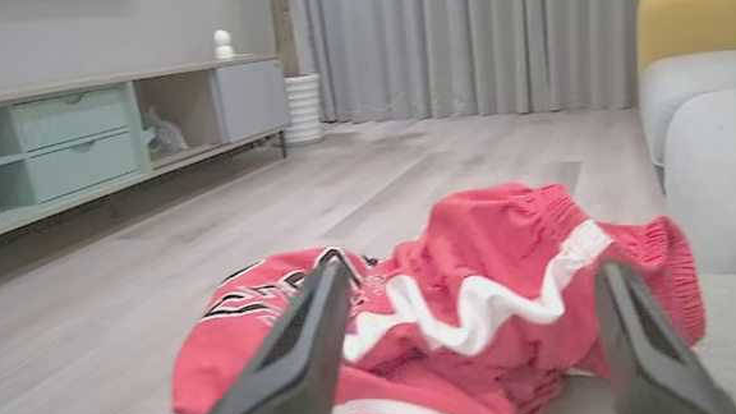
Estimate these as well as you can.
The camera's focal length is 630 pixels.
From the camera's viewpoint, the farther of the point at (x=479, y=115) and the garment seen at (x=441, y=345) is the point at (x=479, y=115).
From the camera's viewpoint, the farther of the point at (x=691, y=159) and the point at (x=648, y=49) is the point at (x=648, y=49).
From the camera's viewpoint, the farther of the point at (x=458, y=224) and the point at (x=346, y=35) is the point at (x=346, y=35).
From the camera's viewpoint, the farther of the point at (x=406, y=378) and the point at (x=451, y=42) is the point at (x=451, y=42).
Measured point to point, the point at (x=346, y=35) and the garment seen at (x=441, y=345) are 3.9 m apart.
